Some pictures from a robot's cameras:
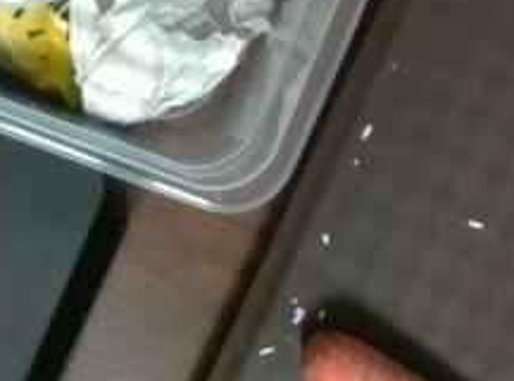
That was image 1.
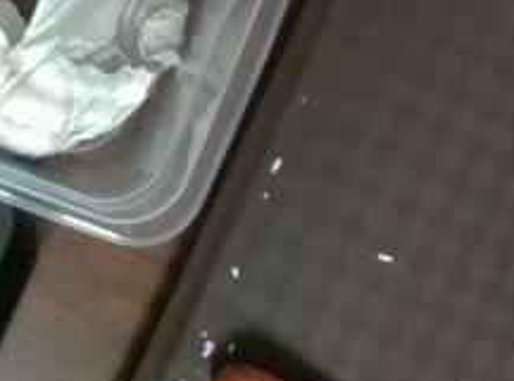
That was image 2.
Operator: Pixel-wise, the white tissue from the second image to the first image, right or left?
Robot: Right
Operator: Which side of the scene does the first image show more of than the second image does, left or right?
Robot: Left
